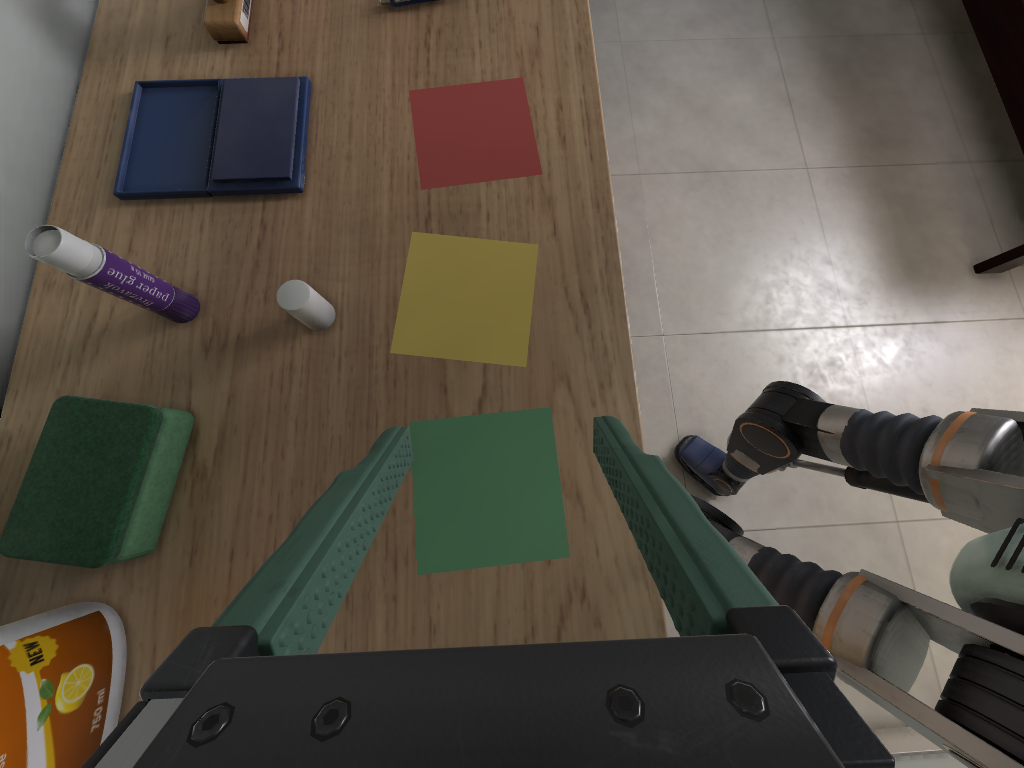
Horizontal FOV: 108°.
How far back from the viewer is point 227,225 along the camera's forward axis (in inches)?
11.48

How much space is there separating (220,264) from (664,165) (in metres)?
1.461

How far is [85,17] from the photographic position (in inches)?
12.96

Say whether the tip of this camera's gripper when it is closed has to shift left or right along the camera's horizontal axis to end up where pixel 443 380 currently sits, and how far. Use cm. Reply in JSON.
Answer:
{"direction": "left", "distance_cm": 4.5}

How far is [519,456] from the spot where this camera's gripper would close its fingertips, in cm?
9.4

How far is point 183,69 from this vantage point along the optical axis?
323 mm

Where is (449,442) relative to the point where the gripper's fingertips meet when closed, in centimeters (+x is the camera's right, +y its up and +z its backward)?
(-3.9, -1.6, -9.2)

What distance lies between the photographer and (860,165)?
1332mm

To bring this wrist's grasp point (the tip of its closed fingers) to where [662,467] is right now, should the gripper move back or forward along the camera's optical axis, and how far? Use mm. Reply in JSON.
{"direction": "back", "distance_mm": 47}

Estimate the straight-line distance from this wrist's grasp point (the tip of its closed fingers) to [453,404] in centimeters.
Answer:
10.5

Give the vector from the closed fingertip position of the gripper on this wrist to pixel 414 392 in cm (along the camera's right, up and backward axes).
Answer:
(-6.5, 1.8, -9.9)

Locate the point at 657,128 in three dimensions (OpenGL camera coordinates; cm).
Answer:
(53.1, 93.3, -135.5)

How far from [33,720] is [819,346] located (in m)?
1.603

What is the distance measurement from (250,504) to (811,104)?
2058 millimetres

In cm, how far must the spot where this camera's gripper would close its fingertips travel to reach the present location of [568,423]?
10.6

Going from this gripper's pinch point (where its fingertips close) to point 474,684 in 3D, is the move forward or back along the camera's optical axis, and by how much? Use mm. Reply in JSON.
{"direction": "back", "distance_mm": 117}

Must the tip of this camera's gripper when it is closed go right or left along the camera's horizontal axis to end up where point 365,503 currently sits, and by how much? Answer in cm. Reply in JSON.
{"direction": "left", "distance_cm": 4.0}

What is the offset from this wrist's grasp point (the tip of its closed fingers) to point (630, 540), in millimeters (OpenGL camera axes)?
(83, -80, -80)

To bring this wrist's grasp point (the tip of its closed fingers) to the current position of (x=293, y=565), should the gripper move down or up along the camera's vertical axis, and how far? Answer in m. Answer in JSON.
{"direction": "down", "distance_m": 0.017}

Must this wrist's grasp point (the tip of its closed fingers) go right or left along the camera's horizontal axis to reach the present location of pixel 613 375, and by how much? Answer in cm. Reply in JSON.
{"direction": "right", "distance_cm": 7.8}
